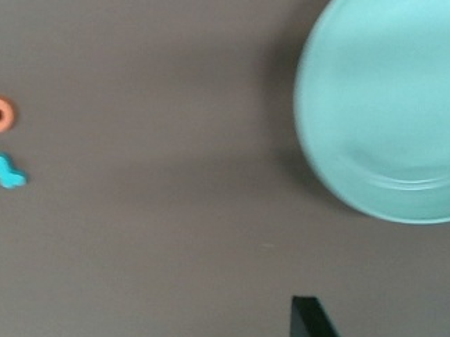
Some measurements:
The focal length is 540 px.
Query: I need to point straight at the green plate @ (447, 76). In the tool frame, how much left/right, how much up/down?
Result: 20.3 centimeters to the right, 6.0 centimeters up
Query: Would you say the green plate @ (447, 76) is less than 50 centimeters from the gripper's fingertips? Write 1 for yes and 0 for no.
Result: 1
